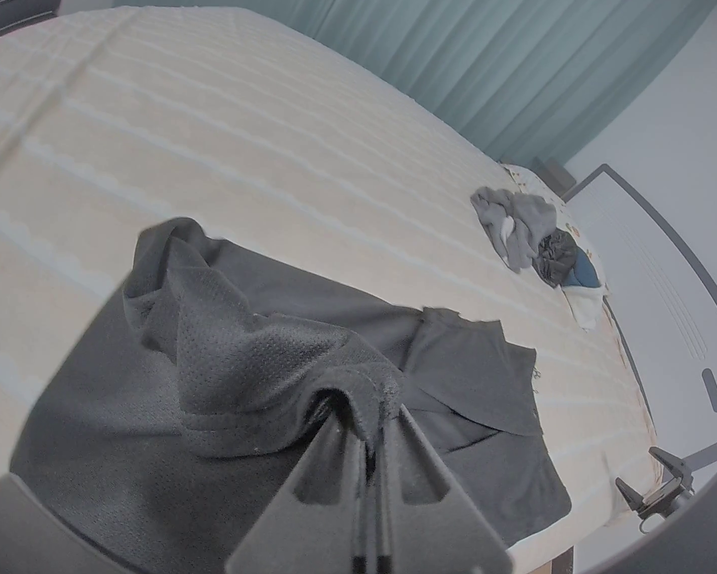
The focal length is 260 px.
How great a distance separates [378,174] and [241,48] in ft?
1.53

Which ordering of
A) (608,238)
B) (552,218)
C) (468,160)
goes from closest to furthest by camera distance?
(552,218)
(468,160)
(608,238)

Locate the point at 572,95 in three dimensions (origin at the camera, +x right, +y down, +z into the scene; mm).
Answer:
(1238, -1096, 990)

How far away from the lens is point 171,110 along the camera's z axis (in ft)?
0.75

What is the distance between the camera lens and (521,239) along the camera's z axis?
43.1cm

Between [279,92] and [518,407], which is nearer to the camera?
[518,407]

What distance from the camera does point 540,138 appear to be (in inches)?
49.46

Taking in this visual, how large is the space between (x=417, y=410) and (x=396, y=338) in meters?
0.06

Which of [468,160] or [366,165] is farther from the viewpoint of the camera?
[468,160]

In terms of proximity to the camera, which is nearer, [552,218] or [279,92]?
[279,92]

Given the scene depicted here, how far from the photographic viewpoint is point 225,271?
168 mm

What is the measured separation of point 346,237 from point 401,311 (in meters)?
0.09

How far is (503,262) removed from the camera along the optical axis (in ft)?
1.48

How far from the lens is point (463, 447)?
0.612ft

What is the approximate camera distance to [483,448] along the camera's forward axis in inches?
7.55

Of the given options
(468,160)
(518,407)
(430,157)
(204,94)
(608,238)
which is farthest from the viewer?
(608,238)

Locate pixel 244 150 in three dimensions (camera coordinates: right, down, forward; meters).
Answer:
(-0.128, -0.150, 0.256)

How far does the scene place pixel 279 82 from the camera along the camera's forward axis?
399mm

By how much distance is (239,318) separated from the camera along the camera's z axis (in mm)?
118

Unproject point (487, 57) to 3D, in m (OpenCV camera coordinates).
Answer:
(0.668, -1.190, 0.970)

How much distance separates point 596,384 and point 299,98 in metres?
0.83

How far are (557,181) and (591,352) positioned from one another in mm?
1301

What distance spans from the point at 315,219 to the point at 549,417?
1.269 feet
